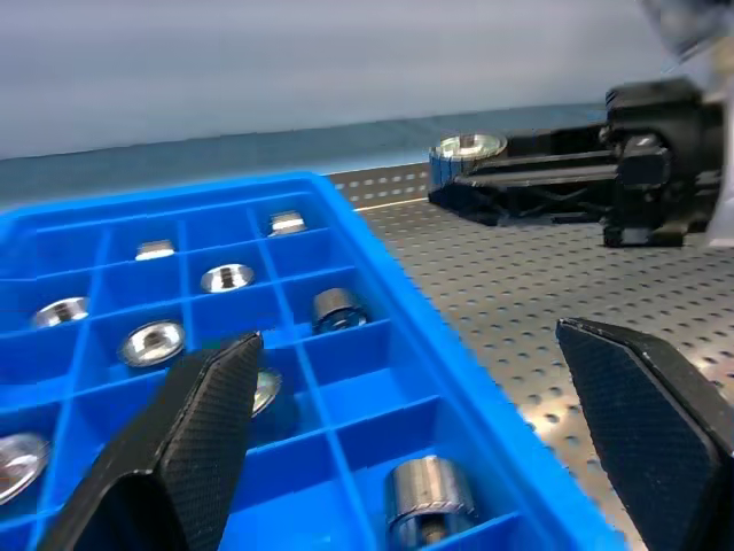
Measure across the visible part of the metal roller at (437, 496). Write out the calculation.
Real span ≈ 3.1 cm
Edges: (387, 513), (469, 486)
Span in the image = √((469 − 387)² + (513 − 486)²) = 86 px
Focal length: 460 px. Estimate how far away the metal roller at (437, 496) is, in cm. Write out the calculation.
Distance = focal length × real span ÷ span in the image = 460 × 3.1 ÷ 86 = 16.6 cm
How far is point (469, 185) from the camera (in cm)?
16.6
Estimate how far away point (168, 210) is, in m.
0.30
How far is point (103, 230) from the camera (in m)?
0.28
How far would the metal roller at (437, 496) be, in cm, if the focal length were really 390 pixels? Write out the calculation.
Distance = focal length × real span ÷ span in the image = 390 × 3.1 ÷ 86 = 14.1 cm
